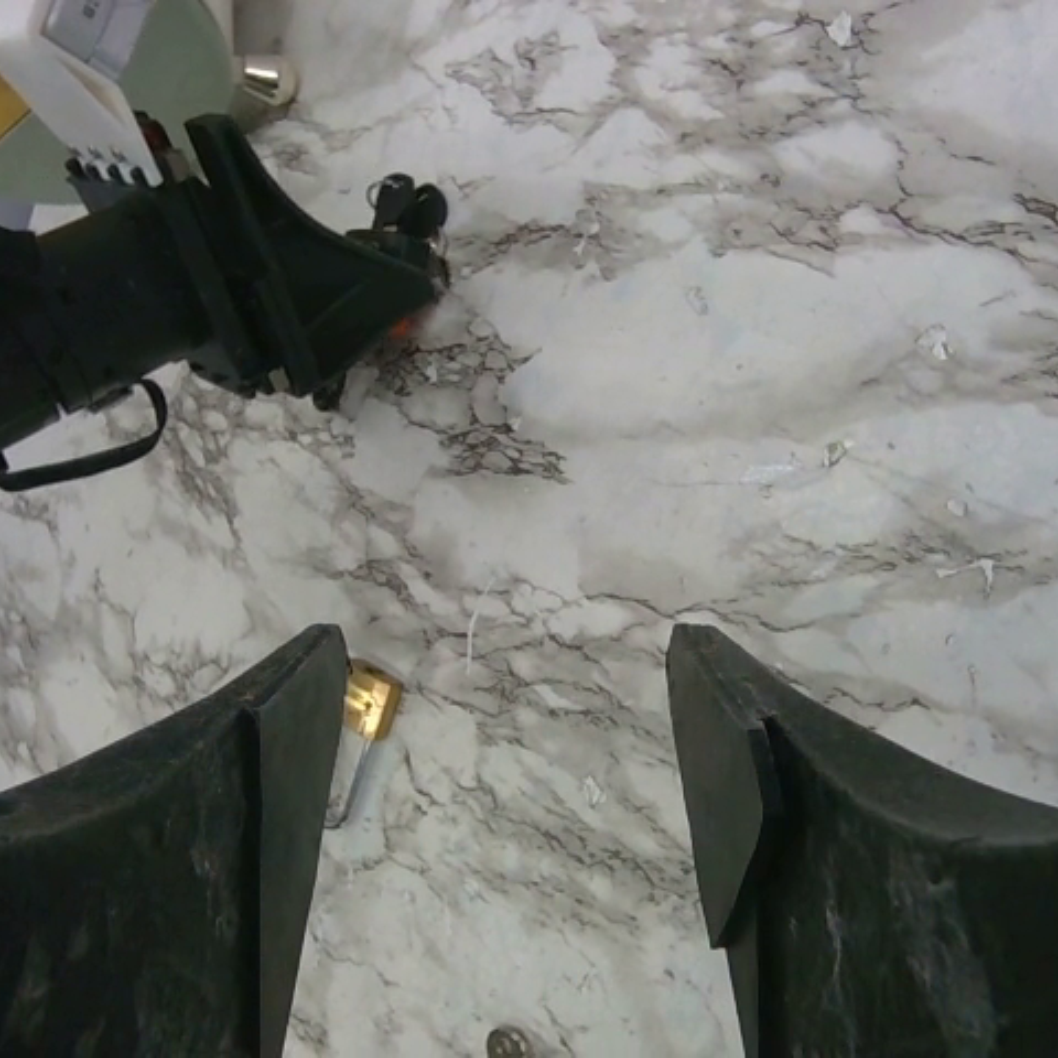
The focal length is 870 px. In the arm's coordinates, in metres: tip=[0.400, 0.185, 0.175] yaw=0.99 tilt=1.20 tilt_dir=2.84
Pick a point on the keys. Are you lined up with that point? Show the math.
Keys: pixel (406, 210)
Where the gripper would land if lowered vertically: (801, 682)
Error right in the image ≈ -0.149 m
Error up in the image ≈ 0.209 m
Image right, in the arm's axes = (cos(yaw), sin(yaw)) = (cos(0.99), sin(0.99)) = (0.549, 0.836)
Image up, in the arm's axes = (-sin(yaw), cos(yaw)) = (-0.836, 0.549)
Move = error right × image right + error up × image up = -0.149 × (0.549, 0.836) + 0.209 × (-0.836, 0.549) = (-0.257, -0.010) m
New position = tip + move = (0.400, 0.185) + (-0.257, -0.010) = (0.143, 0.175) m
Distance to move = √((-0.257)² + (-0.010)²) = 0.257 m
Lined up (within 0.02 m)? 0.257 ≥ 0.02, so no
